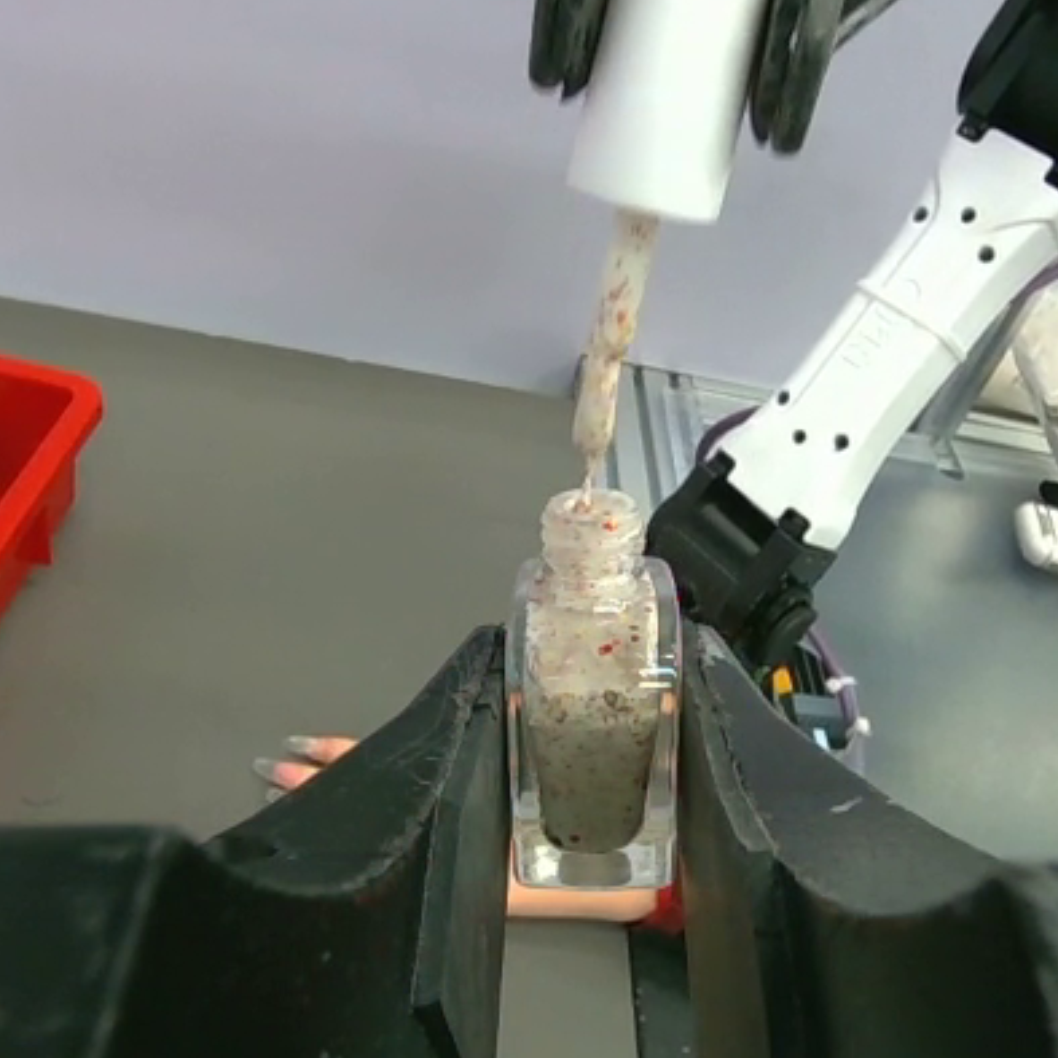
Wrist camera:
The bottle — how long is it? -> roughly 4.8 cm
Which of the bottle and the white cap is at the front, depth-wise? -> the white cap
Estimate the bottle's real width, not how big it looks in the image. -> roughly 2.0 cm
